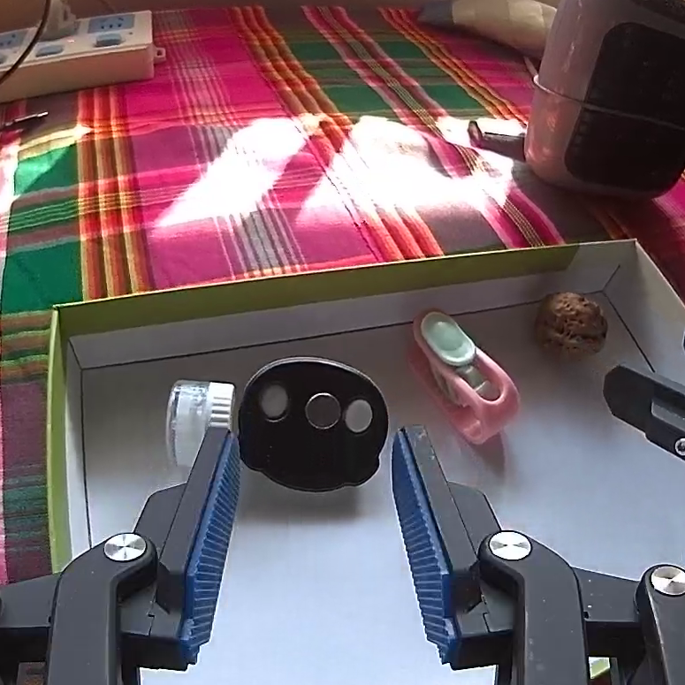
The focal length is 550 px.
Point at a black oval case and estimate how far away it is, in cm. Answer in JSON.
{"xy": [312, 422], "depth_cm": 16.0}
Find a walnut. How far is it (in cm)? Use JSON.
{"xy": [572, 327], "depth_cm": 19.6}
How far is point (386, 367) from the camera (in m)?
0.201
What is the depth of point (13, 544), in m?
0.142
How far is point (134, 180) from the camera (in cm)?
25.9
